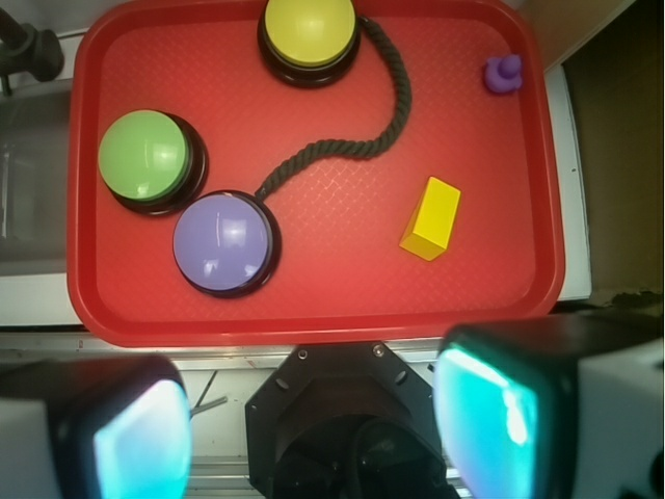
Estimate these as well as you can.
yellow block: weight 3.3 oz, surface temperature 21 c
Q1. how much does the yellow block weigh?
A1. the yellow block weighs 3.3 oz.

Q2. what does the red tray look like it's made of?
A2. hard plastic

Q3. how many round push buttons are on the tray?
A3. there are three round push buttons.

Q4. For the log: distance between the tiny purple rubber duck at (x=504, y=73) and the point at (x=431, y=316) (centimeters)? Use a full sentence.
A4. A straight line from the tiny purple rubber duck at (x=504, y=73) to the point at (x=431, y=316) would be 22.3 centimetres long.

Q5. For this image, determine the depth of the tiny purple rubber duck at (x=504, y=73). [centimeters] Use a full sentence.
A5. Along the camera's viewing axis, the tiny purple rubber duck at (x=504, y=73) is 28.9 centimetres out.

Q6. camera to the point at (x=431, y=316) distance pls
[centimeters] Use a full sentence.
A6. The camera sees the point at (x=431, y=316) at a depth of 28.8 centimetres.

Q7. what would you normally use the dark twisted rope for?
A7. it's normally used for tying or pulling things.

